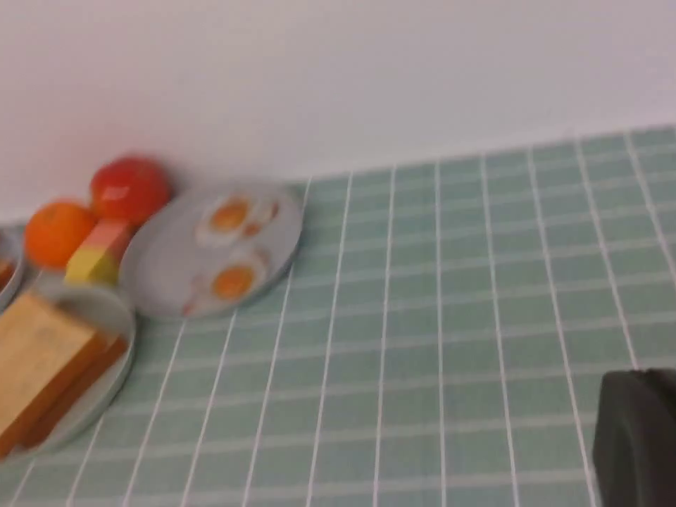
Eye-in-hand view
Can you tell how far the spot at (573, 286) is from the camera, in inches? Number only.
21

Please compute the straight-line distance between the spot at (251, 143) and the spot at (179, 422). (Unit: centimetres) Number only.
30

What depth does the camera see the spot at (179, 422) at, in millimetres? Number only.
549

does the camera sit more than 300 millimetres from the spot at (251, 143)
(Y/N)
Y.

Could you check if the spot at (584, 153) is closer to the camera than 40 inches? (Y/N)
Y.

